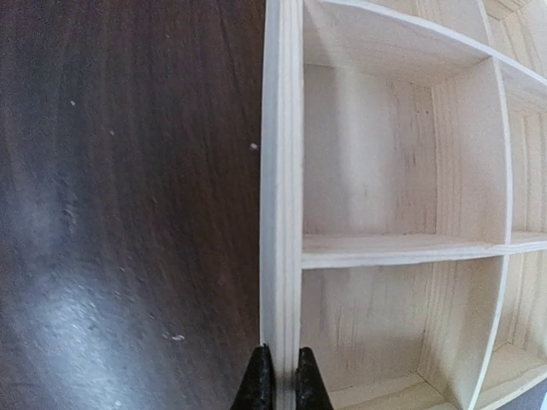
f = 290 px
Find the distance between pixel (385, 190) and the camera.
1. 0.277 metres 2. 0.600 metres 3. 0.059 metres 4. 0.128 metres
4.
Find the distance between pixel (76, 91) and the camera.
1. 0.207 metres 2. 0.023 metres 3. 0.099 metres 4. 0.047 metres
3.
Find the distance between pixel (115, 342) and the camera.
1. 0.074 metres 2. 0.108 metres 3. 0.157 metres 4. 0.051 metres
2.
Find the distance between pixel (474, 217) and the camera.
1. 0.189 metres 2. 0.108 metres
2.
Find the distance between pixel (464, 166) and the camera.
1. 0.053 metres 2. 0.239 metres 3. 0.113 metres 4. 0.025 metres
3.
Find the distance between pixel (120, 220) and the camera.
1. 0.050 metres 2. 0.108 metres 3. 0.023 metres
2.
